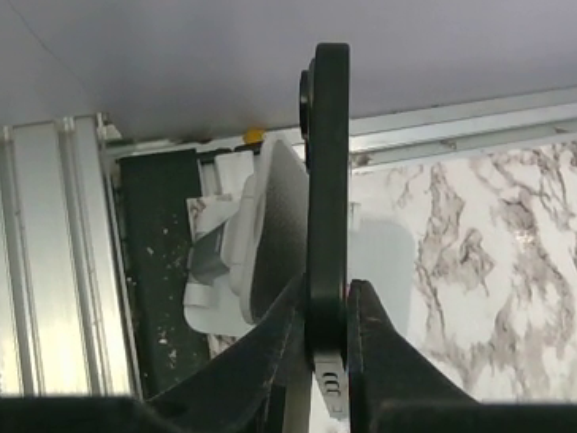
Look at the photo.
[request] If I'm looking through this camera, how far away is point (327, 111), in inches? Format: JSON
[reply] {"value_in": 5.2}
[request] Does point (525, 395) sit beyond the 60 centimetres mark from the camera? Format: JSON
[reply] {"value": false}
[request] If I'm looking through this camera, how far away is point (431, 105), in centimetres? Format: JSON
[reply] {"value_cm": 37.9}
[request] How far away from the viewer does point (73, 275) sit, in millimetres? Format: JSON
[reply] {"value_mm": 316}
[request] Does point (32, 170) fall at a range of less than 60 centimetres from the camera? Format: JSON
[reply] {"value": true}
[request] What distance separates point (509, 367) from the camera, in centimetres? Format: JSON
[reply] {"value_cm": 31.3}
